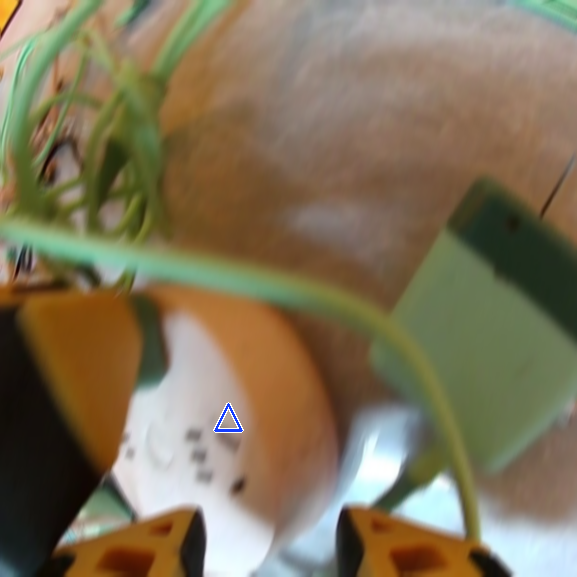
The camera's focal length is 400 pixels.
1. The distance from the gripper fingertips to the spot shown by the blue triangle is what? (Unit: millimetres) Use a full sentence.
The gap from the gripper tips to the spot shown by the blue triangle is around 26mm.
